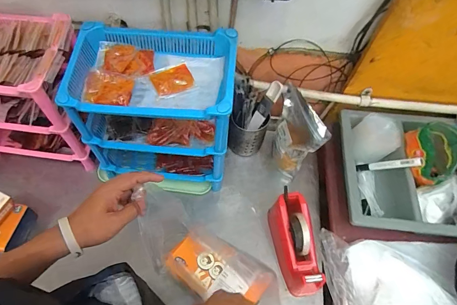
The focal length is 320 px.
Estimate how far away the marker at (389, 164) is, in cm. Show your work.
Opposite edges: (357, 168), (422, 161)
True size across the line of sight ≈ 14.8 cm
Size in the image = √((422 − 357)² + (168 − 161)²) = 65 px
Distance = focal length × true size ÷ size in the image = 320 × 14.8 ÷ 65 = 72.9 cm
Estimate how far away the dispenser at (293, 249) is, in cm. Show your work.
Opposite edges: (285, 187), (311, 294)
True size across the line of sight ≈ 24.1 cm
Size in the image = √((311 − 285)² + (294 − 187)²) = 110 px
Distance = focal length × true size ÷ size in the image = 320 × 24.1 ÷ 110 = 70.1 cm
